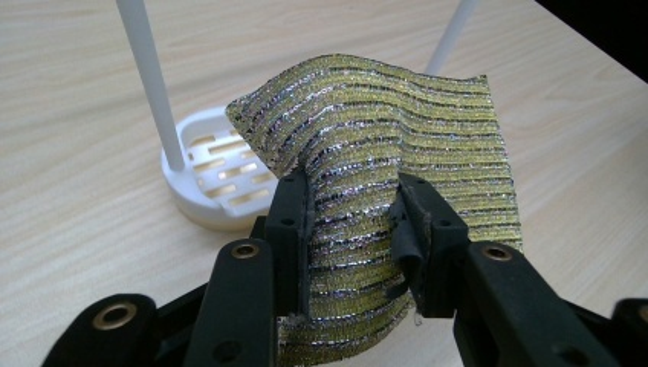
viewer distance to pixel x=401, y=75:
12.8cm.
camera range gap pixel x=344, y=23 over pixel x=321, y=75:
19.2cm.
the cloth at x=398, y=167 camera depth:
10.2cm.
